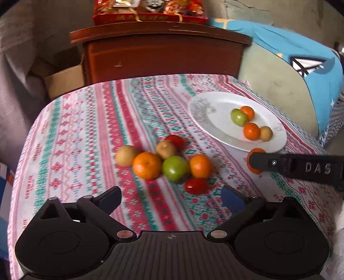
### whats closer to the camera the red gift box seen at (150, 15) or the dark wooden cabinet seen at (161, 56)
The dark wooden cabinet.

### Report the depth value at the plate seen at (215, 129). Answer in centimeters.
About 25.3cm.

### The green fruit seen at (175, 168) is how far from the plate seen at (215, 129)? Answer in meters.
About 0.114m.

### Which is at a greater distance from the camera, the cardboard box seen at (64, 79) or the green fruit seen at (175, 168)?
The cardboard box.

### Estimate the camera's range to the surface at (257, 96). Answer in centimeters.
About 38.3cm.

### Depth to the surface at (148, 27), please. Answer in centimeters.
About 26.1cm.

